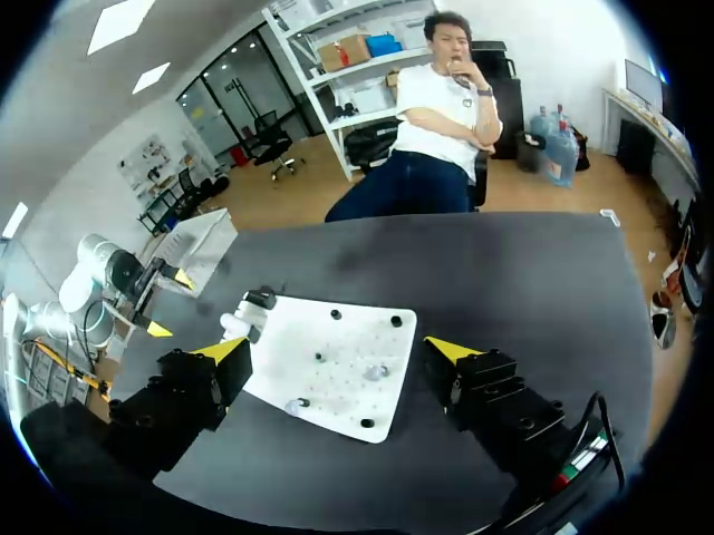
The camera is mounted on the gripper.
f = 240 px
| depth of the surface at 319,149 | 300cm |
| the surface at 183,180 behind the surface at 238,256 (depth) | 214cm |
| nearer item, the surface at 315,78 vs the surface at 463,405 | the surface at 463,405 |
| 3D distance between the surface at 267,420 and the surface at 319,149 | 326cm |
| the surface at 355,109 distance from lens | 161cm |
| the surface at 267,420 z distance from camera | 24cm |
